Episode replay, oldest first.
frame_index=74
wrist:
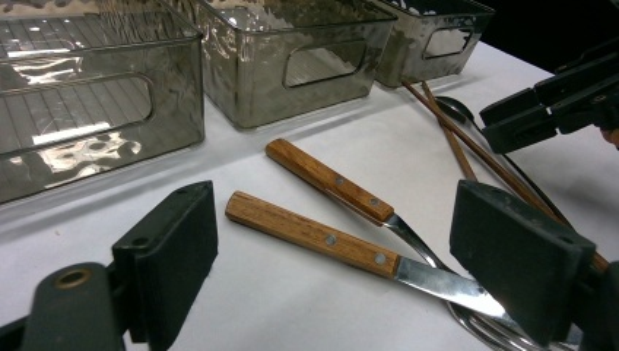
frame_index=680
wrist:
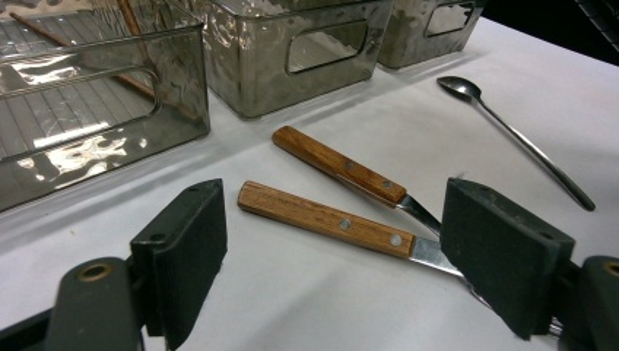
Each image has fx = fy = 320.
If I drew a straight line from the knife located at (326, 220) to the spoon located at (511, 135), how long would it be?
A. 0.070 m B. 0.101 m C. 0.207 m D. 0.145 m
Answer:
C
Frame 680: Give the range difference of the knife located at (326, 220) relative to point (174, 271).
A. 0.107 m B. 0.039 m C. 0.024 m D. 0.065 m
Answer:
A
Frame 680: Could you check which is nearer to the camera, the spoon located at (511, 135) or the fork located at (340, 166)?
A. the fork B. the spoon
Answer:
A
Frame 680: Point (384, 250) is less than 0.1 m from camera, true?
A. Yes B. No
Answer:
B
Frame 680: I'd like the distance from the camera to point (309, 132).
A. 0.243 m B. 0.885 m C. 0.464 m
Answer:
A
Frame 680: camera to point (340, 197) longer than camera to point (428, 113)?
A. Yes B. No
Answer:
B
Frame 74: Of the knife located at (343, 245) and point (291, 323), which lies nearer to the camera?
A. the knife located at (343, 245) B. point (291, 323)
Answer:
B
